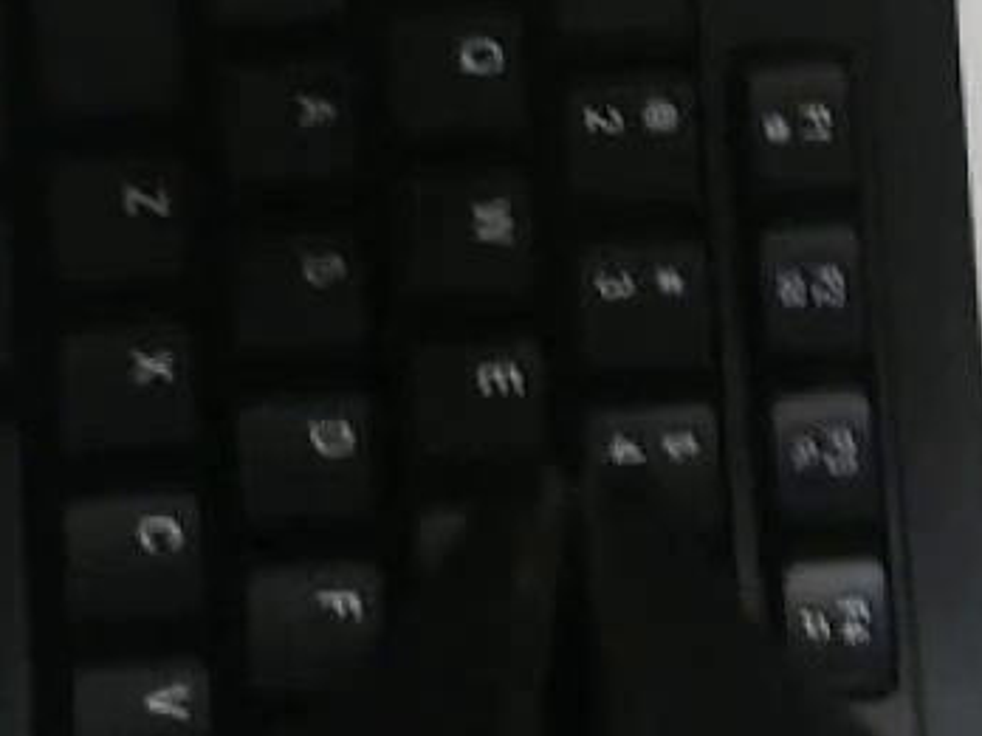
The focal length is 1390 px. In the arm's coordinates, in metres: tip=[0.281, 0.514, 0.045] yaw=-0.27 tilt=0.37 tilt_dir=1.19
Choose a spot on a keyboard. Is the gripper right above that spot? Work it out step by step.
Keyboard: pixel (277, 139)
Spot straight below the gripper: (549, 560)
Gap right in the picture ≈ -0.030 m
Gap up in the picture ≈ 0.046 m
Picture right, in the arm's axes = (cos(yaw), sin(yaw)) = (cos(-0.27), sin(-0.27)) = (0.964, -0.267)
Picture up, in the arm's axes = (-sin(yaw), cos(yaw)) = (0.267, 0.964)
Move = gap right · picture right + gap up · picture up = -0.030 · (0.964, -0.267) + 0.046 · (0.267, 0.964) = (-0.017, 0.052) m
Target = tip + move = (0.281, 0.514) + (-0.017, 0.052) = (0.264, 0.566) m
Distance to move = √((-0.017)² + 0.052²) = 0.055 m
Lined up (within 0.02 m)? 0.055 ≥ 0.02, so no
